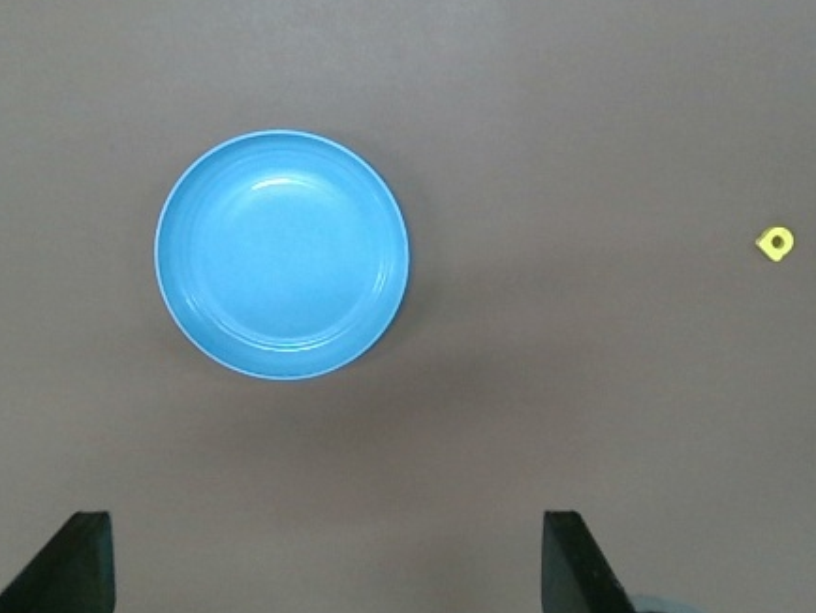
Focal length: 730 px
Operator: how much do we shift the wrist sideways to center the fingers on the blue plate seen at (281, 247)
Answer in cm. Just the number. Positive means left.
Robot: 6.7
Operator: What forward distance along the tool axis separates the fingertips from the blue plate in cm? Just the number.
Robot: 42.7
